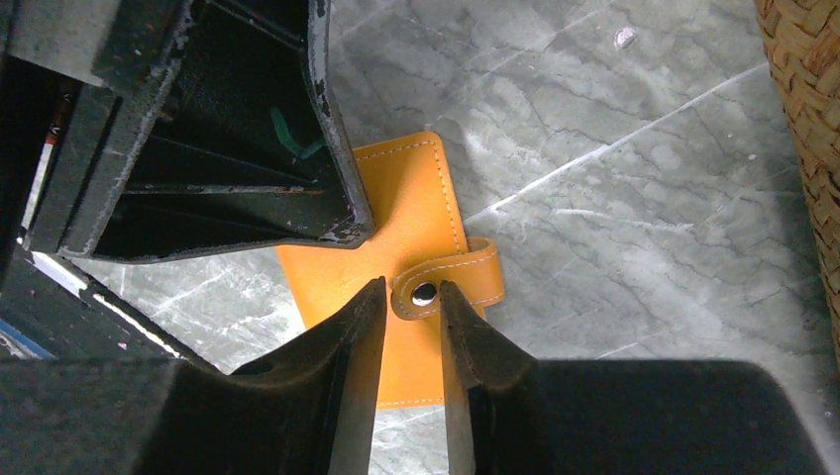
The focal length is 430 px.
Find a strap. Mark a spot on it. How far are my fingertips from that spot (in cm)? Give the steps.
Where the fingertips would meet: pixel (411, 289), depth ~ 14.9 cm
Strap: pixel (471, 269), depth ~ 14.9 cm
Forward = object depth - fingertip depth = 14.9 - 14.9 = 0.0 cm
Right of the fingertips ~ 2.1 cm
Down from the fingertips ~ -0.7 cm
Distance = sqrt(forward**2 + right**2 + down**2) = sqrt(0.0**2 + 2.1**2 + (-0.7)**2) = 2.2 cm
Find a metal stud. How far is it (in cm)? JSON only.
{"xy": [424, 294], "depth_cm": 15.2}
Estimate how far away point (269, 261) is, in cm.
18.8
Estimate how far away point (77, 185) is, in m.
0.07
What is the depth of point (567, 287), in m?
0.17
